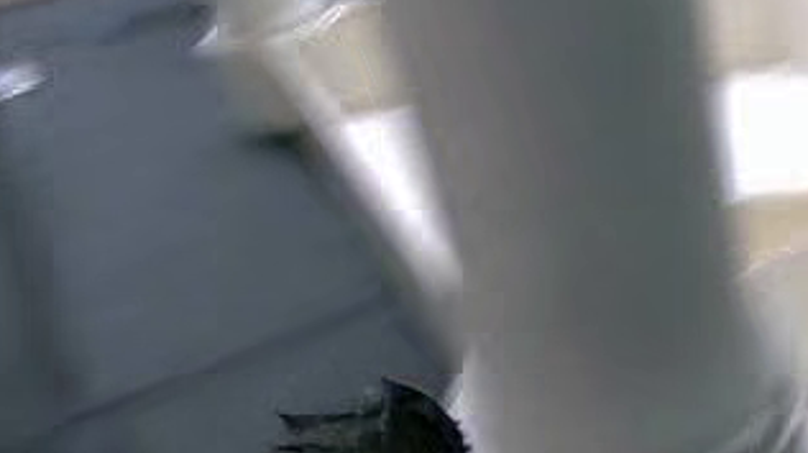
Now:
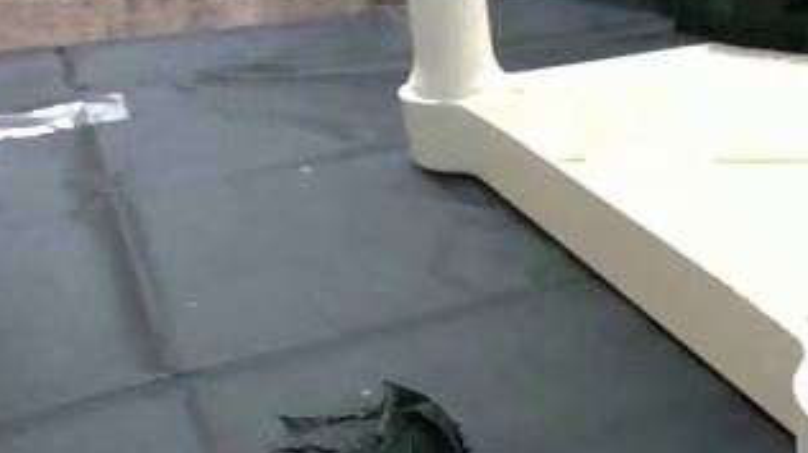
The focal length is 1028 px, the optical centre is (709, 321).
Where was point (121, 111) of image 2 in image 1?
[34, 79]
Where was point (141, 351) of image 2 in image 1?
[50, 382]
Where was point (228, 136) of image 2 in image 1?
[150, 97]
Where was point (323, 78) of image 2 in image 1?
hidden
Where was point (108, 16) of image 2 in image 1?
out of view
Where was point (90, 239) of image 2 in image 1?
out of view
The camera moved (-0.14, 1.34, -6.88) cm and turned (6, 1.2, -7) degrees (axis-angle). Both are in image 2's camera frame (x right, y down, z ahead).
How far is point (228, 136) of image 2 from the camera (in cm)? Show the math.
In image 1: (150, 97)
Lens distortion: small
Without the rotation = (150, 97) rotated by (-6, -1.2, 7) degrees = (158, 139)
Parallax in x = 158 - 228 = -70 px
Pixels from centre = 158 - 709 = -551 px
Depth = (focal length * move right - pixels from centre * move ahead) / parallax = (1028 * (-0.14) - (-551) * (-6.88)) / (-70) = (-143.92 - 3790.88) / (-70) = -3934.8 / (-70) = 56.2 cm
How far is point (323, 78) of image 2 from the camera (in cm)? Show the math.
In image 1: hidden, so can't triangulate
Depth by eye: about 66.0 cm
